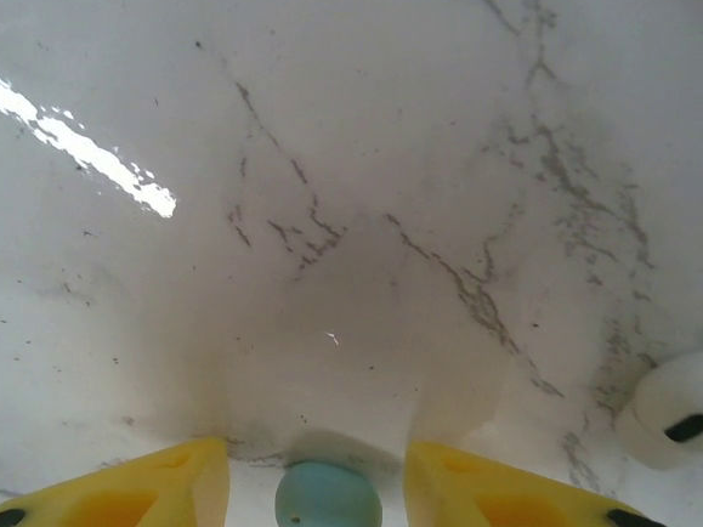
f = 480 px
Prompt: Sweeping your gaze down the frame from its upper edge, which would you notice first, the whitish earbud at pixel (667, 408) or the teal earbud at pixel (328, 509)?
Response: the whitish earbud

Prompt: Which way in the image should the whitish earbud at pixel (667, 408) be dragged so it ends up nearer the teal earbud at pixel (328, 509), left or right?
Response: left

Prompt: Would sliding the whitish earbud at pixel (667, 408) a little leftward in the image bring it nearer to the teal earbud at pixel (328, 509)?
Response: yes

